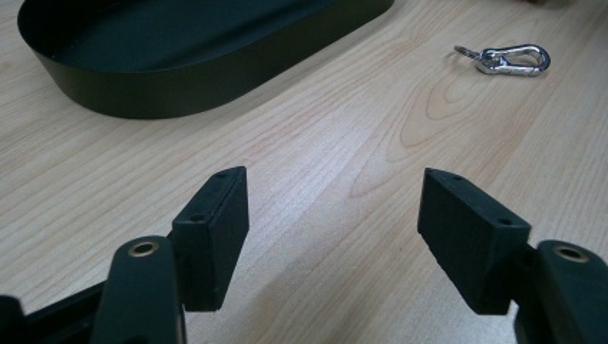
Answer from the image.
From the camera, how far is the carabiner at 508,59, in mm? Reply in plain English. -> The camera is separated from the carabiner at 508,59 by 221 millimetres.
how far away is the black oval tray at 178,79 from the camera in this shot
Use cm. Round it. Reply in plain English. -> Seen from the camera, the black oval tray at 178,79 lies at a depth of 16 centimetres.
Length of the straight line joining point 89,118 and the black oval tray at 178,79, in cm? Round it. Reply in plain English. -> The 3D distance between point 89,118 and the black oval tray at 178,79 comes to 6 centimetres.
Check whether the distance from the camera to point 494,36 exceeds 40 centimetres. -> no
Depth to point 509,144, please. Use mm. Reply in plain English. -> The distance from the camera to point 509,144 is 171 millimetres.
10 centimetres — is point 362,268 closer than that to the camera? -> no
